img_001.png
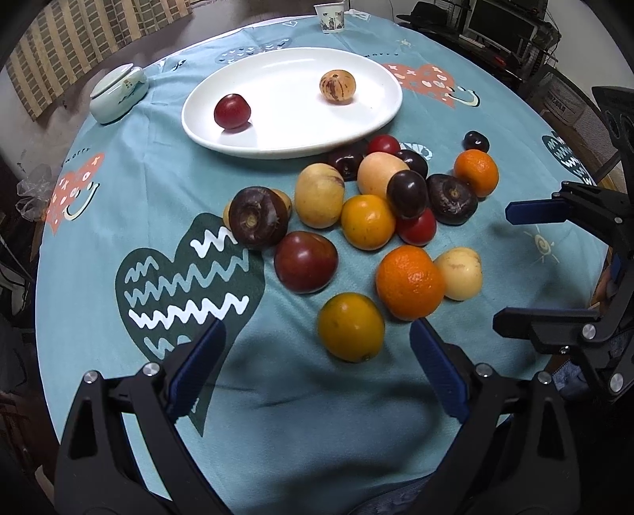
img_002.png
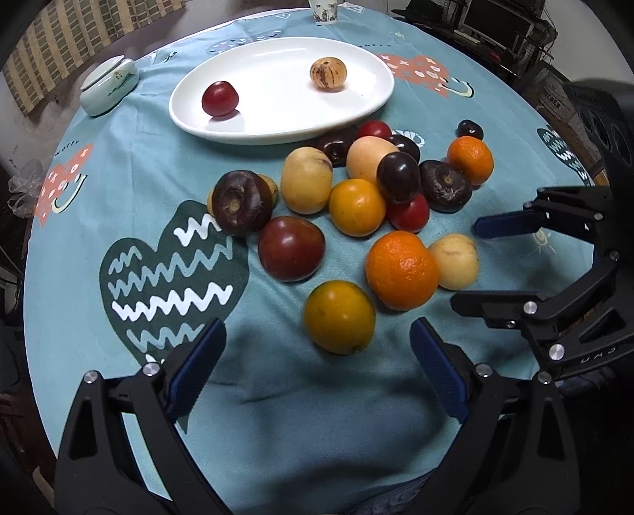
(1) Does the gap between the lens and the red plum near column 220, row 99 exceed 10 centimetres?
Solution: yes
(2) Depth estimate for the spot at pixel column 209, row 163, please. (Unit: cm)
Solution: 19.3 centimetres
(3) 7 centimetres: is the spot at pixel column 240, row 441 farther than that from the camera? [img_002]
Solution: yes
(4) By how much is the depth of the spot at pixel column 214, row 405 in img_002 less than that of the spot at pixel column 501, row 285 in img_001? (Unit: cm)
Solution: 3.6 centimetres
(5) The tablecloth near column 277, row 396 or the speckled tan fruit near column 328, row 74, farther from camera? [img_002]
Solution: the speckled tan fruit
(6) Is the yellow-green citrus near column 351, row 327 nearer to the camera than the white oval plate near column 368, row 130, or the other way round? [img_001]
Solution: the yellow-green citrus
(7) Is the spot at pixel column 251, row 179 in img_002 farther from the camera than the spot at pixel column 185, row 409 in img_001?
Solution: yes
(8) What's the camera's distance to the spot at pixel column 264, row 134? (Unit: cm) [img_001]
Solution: 22.2 centimetres
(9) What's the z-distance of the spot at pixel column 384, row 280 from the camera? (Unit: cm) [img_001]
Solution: 13.4 centimetres
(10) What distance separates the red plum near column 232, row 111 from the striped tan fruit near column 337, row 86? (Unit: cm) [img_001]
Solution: 11.4 centimetres
